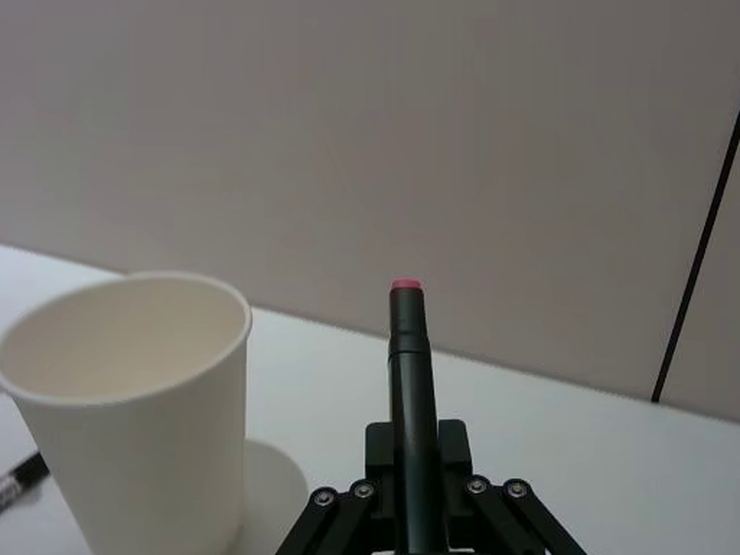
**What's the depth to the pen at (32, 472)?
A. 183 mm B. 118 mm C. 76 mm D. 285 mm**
D

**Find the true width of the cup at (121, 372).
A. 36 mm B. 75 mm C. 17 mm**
B

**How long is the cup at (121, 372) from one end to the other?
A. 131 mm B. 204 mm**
A

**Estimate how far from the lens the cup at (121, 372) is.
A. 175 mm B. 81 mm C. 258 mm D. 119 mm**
C

